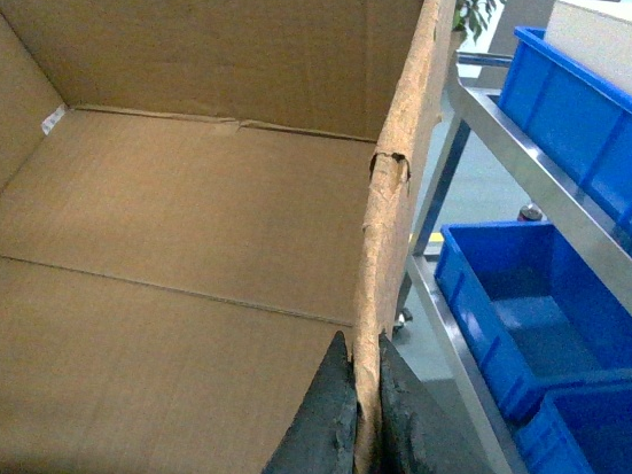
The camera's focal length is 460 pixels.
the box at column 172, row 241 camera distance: 31 cm
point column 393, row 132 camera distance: 10 cm
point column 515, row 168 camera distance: 85 cm
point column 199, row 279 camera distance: 29 cm
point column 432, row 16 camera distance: 14 cm
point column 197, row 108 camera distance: 37 cm
